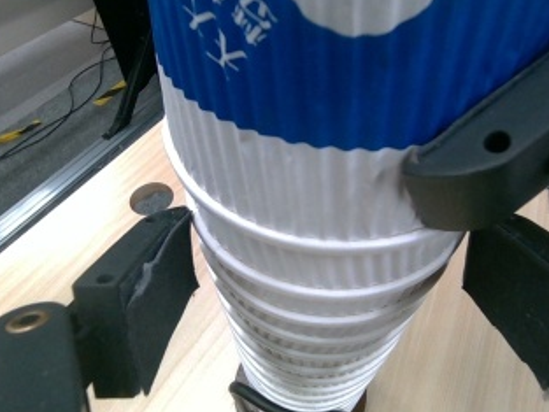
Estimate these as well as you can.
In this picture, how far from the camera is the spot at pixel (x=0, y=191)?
The spot at pixel (x=0, y=191) sits about 131.0 centimeters away.
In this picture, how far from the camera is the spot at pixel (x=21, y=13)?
The spot at pixel (x=21, y=13) sits about 139.4 centimeters away.
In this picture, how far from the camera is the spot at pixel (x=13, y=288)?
The spot at pixel (x=13, y=288) sits about 38.1 centimeters away.
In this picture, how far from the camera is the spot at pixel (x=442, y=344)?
The spot at pixel (x=442, y=344) sits about 33.8 centimeters away.
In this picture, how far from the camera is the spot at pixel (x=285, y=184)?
The spot at pixel (x=285, y=184) sits about 7.0 centimeters away.
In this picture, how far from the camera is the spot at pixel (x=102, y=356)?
The spot at pixel (x=102, y=356) sits about 7.0 centimeters away.
